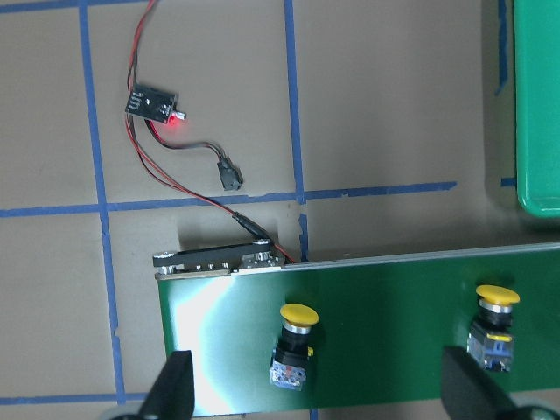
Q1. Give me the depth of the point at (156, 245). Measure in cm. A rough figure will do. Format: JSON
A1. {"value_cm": 49}

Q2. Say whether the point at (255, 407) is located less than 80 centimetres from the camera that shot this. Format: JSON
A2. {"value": true}

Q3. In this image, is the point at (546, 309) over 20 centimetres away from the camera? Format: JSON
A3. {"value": true}

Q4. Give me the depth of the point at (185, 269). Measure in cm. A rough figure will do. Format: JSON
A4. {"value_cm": 43}

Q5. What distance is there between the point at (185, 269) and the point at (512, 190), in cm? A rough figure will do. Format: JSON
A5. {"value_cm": 39}

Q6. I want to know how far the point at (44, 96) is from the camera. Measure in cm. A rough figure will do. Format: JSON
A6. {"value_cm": 48}

